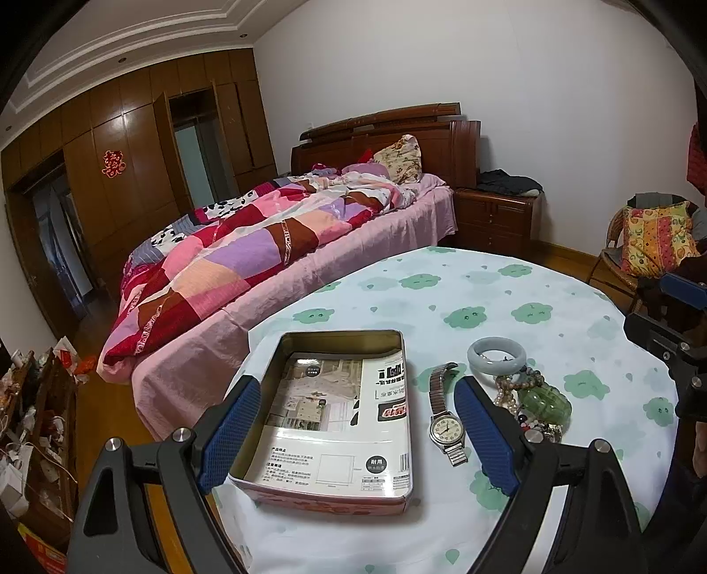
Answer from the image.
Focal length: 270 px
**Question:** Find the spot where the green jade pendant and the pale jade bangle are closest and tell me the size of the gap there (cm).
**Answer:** Approximately 3 cm

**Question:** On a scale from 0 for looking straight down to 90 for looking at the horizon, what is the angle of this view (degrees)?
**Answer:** Approximately 60 deg

